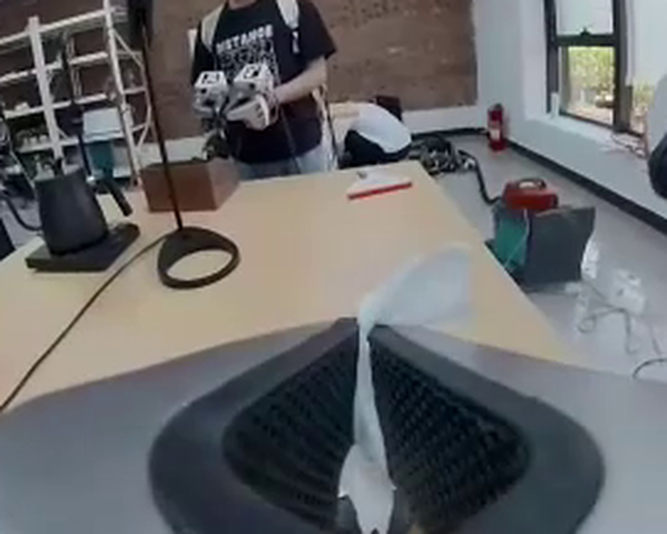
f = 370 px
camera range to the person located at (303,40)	0.998 meters
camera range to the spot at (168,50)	3.554 meters
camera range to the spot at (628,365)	1.138 meters
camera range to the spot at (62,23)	2.897 meters
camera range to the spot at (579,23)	2.185 meters
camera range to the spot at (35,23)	2.858 meters
